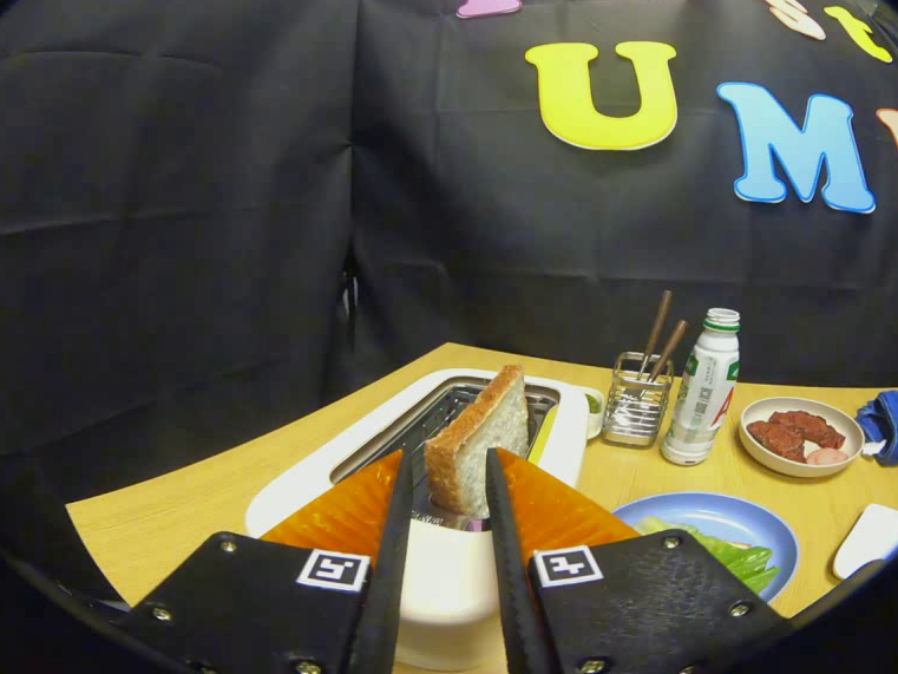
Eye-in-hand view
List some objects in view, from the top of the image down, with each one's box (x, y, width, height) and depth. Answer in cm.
- yellow letter U: [525, 41, 152, 109], 67.4 cm
- white bottle: [661, 308, 79, 157], 33.4 cm
- metal wire utensil holder: [602, 352, 71, 95], 42.7 cm

